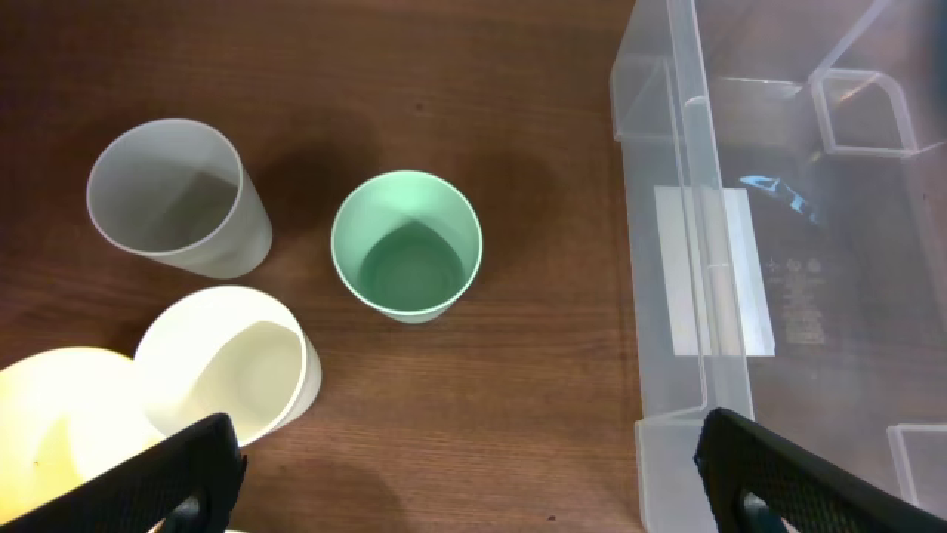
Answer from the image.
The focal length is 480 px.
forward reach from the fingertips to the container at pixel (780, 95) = 0.342 m
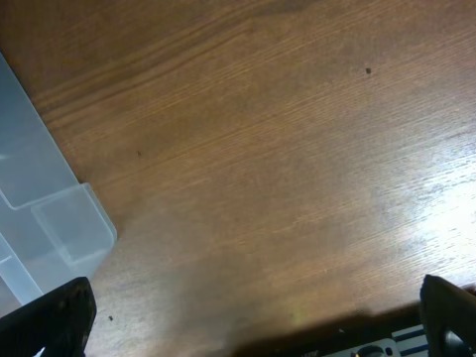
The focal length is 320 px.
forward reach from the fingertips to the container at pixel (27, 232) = 0.172 m
